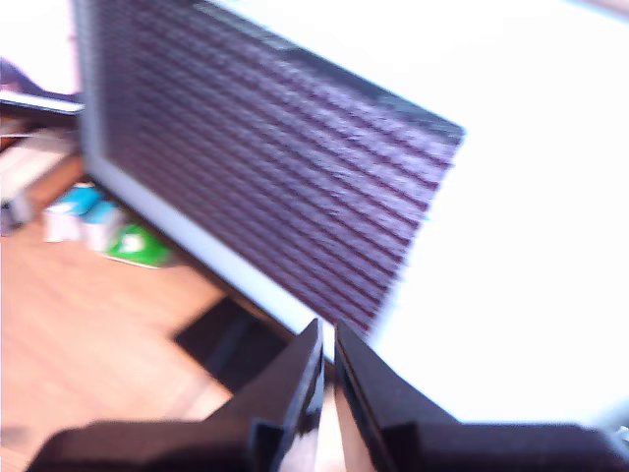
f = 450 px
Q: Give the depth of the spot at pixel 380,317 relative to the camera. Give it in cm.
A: 34.2 cm
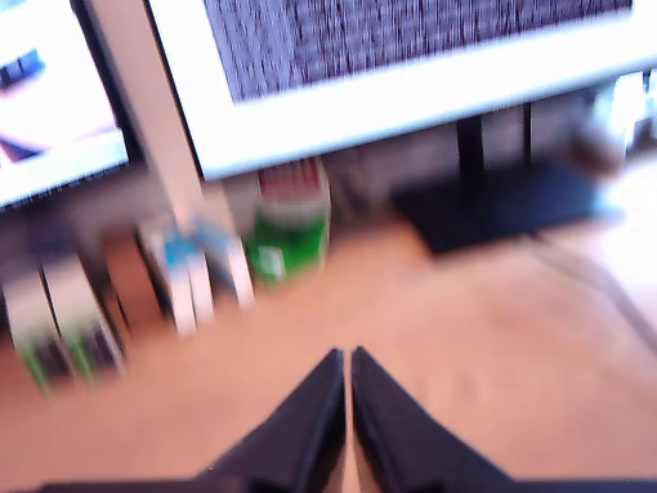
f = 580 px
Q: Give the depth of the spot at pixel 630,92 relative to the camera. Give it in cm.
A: 66.7 cm
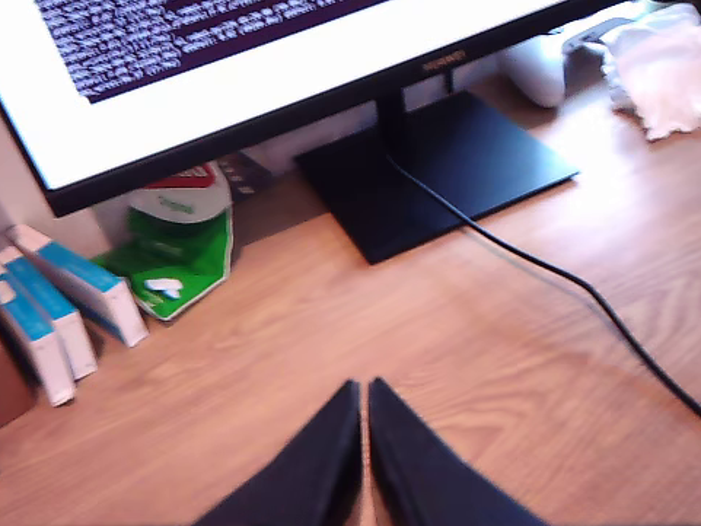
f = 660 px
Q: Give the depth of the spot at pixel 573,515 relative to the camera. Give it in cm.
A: 31.8 cm
